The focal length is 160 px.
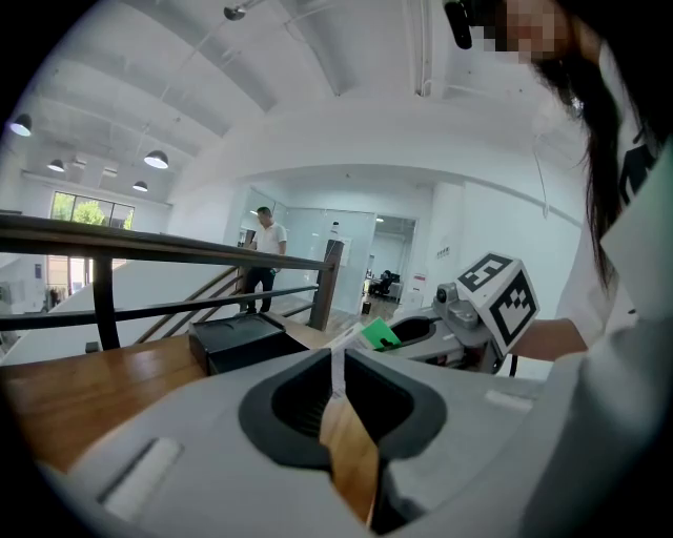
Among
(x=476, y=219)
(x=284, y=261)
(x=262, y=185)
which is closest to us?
(x=284, y=261)

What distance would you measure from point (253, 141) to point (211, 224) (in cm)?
177.3

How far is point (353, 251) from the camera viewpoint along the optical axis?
342.1 cm

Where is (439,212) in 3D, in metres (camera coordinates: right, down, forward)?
(1.666, -0.937, 2.263)

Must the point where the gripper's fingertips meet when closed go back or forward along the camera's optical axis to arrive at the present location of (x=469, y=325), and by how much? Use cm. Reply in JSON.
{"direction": "forward", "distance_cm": 2.1}

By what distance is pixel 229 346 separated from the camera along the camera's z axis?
305 millimetres

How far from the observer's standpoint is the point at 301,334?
0.602 meters

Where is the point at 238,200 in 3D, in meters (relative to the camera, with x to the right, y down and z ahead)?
(-1.907, -1.338, 2.608)

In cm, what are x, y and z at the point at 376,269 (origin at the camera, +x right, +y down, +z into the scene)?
(112.7, -0.2, 444.8)

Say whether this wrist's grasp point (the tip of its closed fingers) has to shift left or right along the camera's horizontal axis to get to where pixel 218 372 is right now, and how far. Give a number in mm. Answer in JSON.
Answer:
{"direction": "left", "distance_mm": 236}

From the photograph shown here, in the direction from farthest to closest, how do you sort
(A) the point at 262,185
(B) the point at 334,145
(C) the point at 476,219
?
1. (A) the point at 262,185
2. (B) the point at 334,145
3. (C) the point at 476,219

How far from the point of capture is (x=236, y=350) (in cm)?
31.3

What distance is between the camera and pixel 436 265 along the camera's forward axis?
1986mm

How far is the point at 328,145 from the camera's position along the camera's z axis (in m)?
1.633

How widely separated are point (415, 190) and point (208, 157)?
15.820ft

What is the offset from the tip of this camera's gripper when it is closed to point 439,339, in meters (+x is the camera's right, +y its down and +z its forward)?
(0.092, 0.016, 0.023)

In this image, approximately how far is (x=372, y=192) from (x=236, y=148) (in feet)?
9.591

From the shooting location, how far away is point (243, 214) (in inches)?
110.08

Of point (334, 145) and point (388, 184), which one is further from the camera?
point (388, 184)

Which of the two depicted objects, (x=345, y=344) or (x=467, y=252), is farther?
(x=467, y=252)

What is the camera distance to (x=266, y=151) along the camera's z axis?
6.490 feet

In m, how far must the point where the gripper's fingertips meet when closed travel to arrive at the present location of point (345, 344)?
0.044

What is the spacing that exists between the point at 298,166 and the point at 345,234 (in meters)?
1.910

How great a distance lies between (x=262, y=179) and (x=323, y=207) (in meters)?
1.611

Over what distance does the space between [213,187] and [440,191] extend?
4362 millimetres

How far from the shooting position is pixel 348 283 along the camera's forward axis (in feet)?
11.374

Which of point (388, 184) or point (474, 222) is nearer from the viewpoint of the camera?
point (474, 222)
